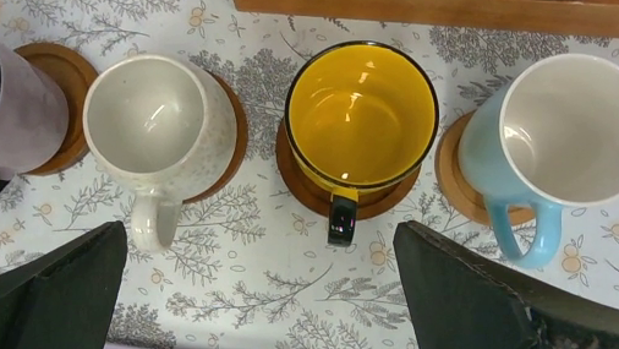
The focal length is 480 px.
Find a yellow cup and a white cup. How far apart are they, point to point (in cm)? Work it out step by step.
Yellow cup: at (362, 101), depth ≈ 35.9 cm
White cup: at (158, 115), depth ≈ 36.6 cm
Difference across the image ≈ 15.5 cm
Depth difference = 36.6 - 35.9 = 0.7 cm
Distance = sqrt(difference across the image^2 + depth difference^2) = sqrt(15.5^2 + 0.7^2) = 15.5 cm
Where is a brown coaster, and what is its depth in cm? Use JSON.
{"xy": [455, 186], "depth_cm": 35.2}
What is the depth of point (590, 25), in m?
0.347
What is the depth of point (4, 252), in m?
0.382
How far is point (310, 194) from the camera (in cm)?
35.7
